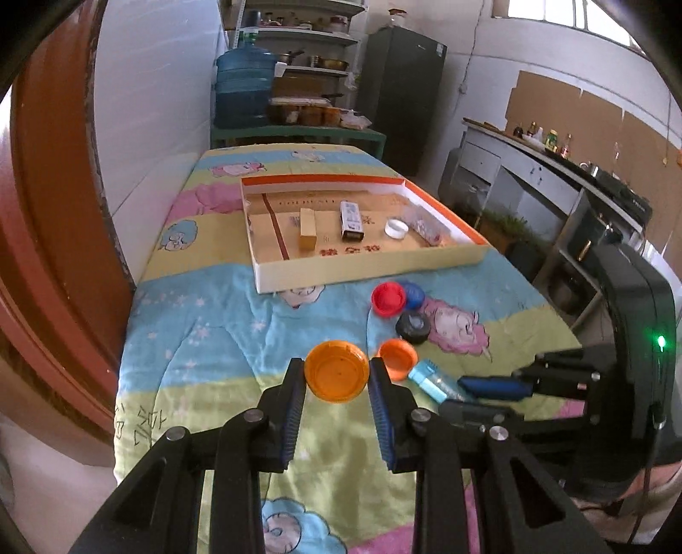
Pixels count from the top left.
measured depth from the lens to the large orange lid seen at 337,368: 117 mm
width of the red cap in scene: 31 mm
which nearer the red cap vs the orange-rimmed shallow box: The red cap
